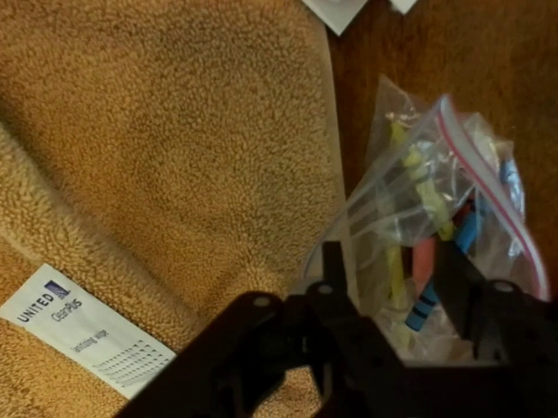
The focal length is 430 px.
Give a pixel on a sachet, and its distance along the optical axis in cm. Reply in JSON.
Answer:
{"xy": [88, 331], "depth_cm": 20.5}

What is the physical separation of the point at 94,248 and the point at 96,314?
0.031 metres

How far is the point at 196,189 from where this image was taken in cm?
19.7

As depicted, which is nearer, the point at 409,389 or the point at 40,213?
the point at 409,389

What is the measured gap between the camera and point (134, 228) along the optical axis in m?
0.205

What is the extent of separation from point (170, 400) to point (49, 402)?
19.6 cm

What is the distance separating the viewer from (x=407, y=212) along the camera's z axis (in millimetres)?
190

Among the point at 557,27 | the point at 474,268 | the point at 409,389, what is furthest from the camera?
the point at 557,27

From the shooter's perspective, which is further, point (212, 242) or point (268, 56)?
point (212, 242)

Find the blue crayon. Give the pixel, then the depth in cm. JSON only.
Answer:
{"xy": [422, 312], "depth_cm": 19.7}

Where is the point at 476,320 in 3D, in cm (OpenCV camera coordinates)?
(6.0, 3.4, 12.6)

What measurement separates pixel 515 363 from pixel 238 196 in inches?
5.27

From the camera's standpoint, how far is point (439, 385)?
0.086 metres

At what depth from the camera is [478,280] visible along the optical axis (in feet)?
0.421

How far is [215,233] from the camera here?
0.204 m

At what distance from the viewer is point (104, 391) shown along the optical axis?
0.239 meters

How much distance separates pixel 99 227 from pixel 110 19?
0.089 meters

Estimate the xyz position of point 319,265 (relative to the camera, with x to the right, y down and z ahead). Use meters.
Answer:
(0.020, 0.027, 0.206)

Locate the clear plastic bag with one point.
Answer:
[392,230]

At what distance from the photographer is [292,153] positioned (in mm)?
187

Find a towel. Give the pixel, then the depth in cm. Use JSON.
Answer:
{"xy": [200, 145], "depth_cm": 18.9}
